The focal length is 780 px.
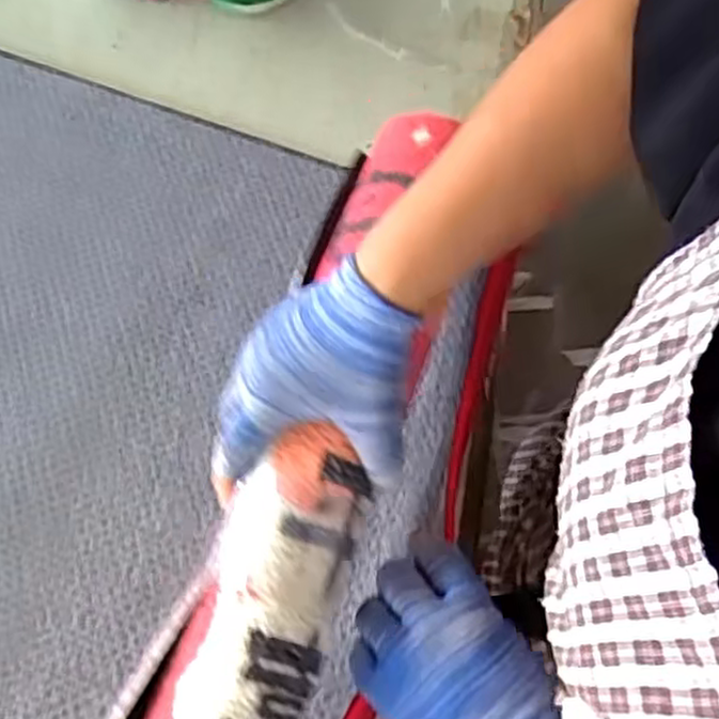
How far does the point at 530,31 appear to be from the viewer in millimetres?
695

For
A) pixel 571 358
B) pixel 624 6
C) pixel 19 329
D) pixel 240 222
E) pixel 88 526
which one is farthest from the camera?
pixel 571 358

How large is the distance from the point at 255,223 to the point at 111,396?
173 millimetres

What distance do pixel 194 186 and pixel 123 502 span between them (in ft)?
0.84

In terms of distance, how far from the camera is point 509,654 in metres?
0.41

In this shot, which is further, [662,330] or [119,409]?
[119,409]

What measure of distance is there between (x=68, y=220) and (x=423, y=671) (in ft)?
1.35

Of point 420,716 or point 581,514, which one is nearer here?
point 581,514

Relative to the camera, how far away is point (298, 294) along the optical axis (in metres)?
0.44

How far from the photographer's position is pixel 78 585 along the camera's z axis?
0.47 meters

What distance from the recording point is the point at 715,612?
0.753ft

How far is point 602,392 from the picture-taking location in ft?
0.98

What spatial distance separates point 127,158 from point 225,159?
77mm

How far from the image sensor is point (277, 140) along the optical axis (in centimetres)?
63.0

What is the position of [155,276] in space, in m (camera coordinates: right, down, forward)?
(-0.152, -0.061, 0.572)

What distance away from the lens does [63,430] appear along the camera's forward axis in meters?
0.51

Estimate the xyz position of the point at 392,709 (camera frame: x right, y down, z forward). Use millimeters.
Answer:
(16, 182, 406)

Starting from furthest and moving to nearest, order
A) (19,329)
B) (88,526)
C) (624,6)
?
(19,329) > (88,526) > (624,6)

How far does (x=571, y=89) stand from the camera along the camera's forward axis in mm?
395

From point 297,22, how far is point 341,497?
45.5 cm

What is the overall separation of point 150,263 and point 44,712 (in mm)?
309

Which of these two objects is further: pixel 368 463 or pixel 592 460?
pixel 368 463

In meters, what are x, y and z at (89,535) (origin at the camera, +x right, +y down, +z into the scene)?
(-0.173, 0.113, 0.488)
